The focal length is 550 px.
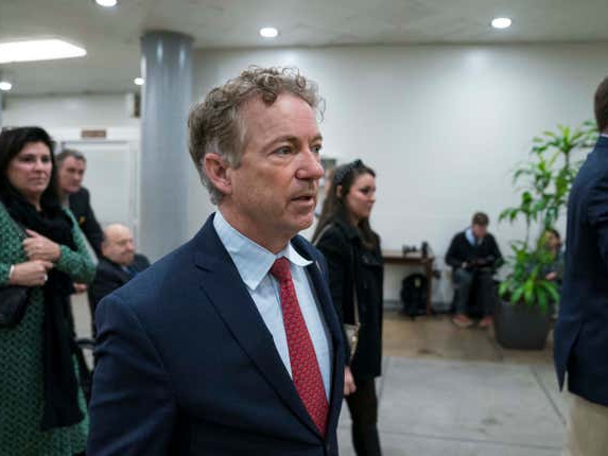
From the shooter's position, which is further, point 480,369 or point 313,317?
point 480,369

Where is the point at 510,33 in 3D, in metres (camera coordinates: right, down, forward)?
(2.44, -2.29, 6.56)

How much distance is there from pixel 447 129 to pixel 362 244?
519 centimetres

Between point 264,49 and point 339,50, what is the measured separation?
99cm

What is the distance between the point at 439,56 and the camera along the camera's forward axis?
7.14 metres

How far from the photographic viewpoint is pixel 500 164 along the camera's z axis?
23.3ft

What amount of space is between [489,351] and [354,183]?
3.59m

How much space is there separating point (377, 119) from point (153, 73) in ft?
9.49

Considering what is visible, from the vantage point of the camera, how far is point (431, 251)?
7178 millimetres

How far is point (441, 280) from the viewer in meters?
7.30

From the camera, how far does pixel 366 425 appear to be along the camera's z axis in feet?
8.04

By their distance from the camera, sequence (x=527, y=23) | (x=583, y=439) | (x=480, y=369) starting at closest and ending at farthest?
1. (x=583, y=439)
2. (x=480, y=369)
3. (x=527, y=23)

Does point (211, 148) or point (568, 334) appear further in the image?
point (568, 334)

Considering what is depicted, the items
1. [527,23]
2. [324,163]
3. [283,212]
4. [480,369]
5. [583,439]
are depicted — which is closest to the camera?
[283,212]

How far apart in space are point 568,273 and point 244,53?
6331mm

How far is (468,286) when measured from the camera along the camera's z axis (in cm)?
662

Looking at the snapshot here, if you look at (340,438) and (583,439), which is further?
(340,438)

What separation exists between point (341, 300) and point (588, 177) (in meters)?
1.05

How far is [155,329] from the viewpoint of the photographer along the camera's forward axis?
87 cm

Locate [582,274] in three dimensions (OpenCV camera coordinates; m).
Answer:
(0.90, 0.15, 1.80)

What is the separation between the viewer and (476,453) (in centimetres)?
316

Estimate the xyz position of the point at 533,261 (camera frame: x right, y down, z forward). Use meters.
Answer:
(2.24, 0.33, 5.45)

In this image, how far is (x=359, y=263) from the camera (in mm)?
2407
